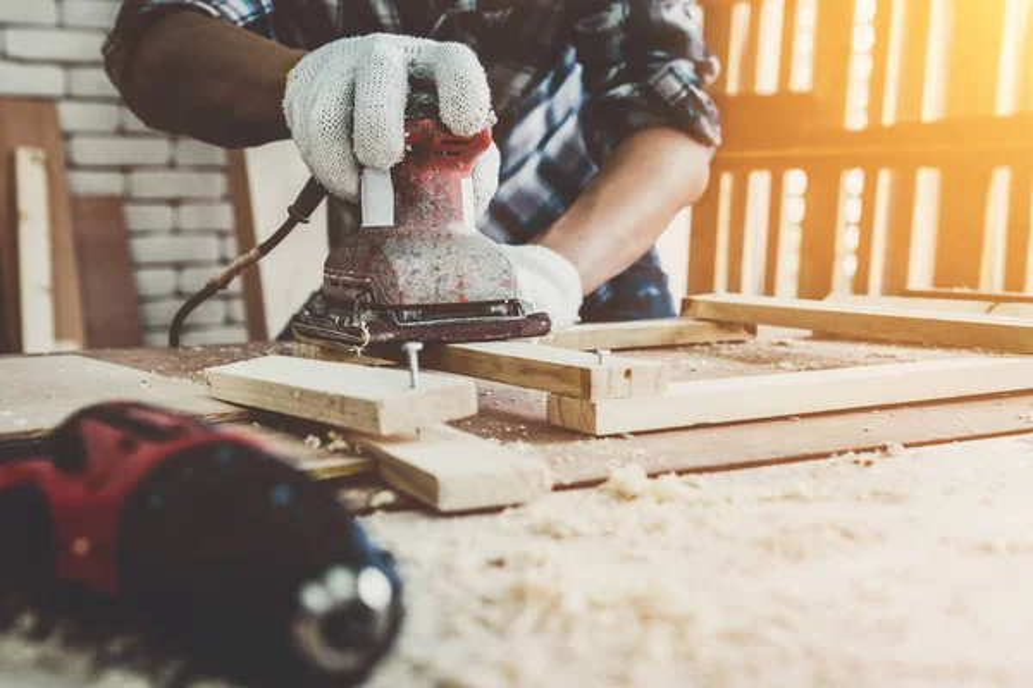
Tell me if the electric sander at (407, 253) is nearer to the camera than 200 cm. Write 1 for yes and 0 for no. 1
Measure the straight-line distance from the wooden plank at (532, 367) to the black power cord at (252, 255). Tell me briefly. They're about 30.7 cm apart.
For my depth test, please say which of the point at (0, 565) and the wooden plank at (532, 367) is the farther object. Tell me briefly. I think the wooden plank at (532, 367).
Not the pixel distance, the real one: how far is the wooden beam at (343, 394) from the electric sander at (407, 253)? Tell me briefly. It's about 17.2 cm.
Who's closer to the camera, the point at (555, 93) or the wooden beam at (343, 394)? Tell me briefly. I'd say the wooden beam at (343, 394).
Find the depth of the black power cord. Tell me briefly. It's roughly 98.2 cm from the lens.
